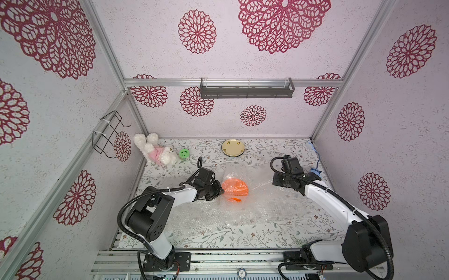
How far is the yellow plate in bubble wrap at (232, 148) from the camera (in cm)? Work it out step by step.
True size ≈ 16.3 cm
Opposite edges: (220, 148), (245, 148)
Apparent size = 245 - 220 = 25 px
Focal length ≈ 170 px
Depth = focal length × true size / apparent size = 170 × 16.3 / 25 = 110.8 cm
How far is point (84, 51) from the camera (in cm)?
69.9
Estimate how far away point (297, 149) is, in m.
1.176
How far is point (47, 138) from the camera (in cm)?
55.2
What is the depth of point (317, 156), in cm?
115.5
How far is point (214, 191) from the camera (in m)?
0.835
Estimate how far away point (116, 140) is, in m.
0.916
